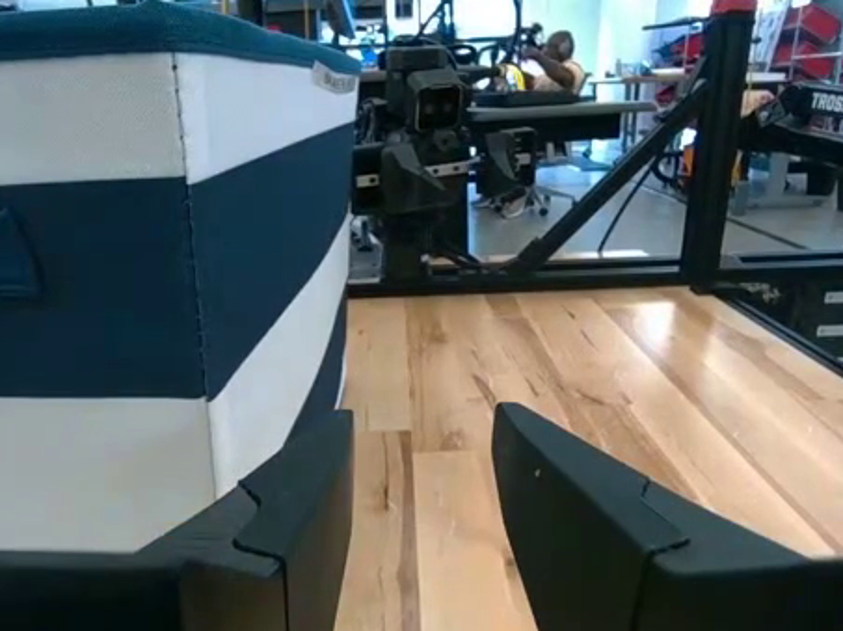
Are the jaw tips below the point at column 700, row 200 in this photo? Yep.
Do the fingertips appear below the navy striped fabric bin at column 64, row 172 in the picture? Yep.
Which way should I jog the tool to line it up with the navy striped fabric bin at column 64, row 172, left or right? Pretty sure it's left.
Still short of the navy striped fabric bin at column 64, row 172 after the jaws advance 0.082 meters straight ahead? Nope
